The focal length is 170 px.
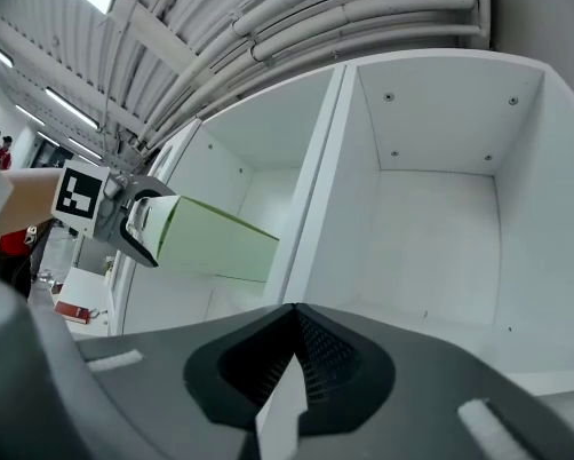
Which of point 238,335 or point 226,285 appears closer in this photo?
point 238,335

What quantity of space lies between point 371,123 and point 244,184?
0.43m

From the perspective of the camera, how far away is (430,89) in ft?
0.46

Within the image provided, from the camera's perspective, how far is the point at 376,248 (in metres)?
0.31

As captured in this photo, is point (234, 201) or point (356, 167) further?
point (234, 201)

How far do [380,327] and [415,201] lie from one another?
0.32m

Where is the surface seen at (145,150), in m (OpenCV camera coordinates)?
(-2.133, -1.152, 2.059)

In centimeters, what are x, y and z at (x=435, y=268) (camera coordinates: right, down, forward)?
(26.3, 7.2, 24.6)

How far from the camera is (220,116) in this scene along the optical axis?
13.92 inches

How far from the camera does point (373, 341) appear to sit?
58 millimetres

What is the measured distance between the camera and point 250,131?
379 mm

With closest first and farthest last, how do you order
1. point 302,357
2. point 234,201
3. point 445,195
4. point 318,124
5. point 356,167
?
1. point 302,357
2. point 318,124
3. point 356,167
4. point 445,195
5. point 234,201

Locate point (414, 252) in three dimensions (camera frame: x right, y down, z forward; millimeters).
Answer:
(236, 44, 274)

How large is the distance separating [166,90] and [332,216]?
7.913 feet

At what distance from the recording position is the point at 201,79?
1.05 m

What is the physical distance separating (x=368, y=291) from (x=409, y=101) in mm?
326

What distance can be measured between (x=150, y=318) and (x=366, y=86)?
659 mm

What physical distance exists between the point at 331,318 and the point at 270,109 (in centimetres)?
36.0

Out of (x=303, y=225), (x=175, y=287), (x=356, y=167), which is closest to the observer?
(x=303, y=225)

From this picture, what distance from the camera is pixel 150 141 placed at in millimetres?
1826

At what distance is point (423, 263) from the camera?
0.852 ft

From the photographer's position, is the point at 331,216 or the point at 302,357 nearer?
the point at 302,357

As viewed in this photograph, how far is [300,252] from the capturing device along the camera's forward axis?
124 mm
